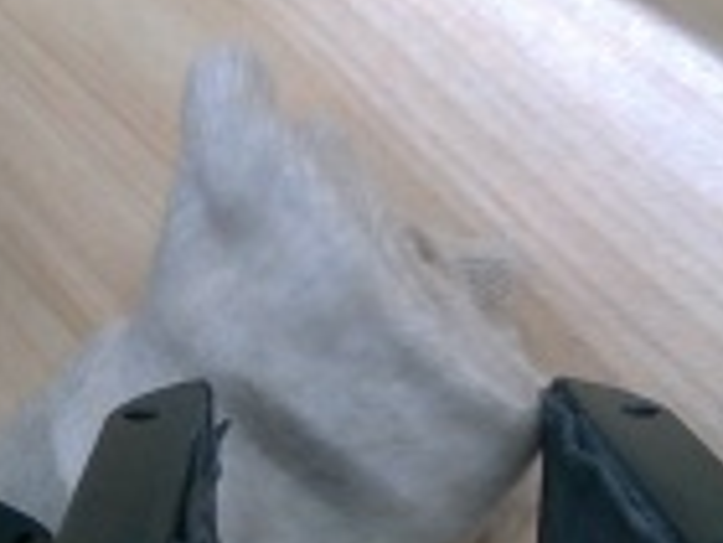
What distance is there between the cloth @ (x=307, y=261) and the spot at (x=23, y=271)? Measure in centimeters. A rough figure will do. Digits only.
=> 10
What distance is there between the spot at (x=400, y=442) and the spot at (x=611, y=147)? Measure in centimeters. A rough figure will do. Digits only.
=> 8
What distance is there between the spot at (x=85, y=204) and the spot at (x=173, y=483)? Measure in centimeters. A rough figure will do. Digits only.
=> 11
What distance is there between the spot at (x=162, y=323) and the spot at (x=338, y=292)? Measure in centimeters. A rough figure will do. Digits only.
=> 2
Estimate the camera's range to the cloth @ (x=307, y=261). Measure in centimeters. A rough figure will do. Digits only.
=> 9
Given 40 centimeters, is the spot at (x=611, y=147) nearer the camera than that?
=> Yes
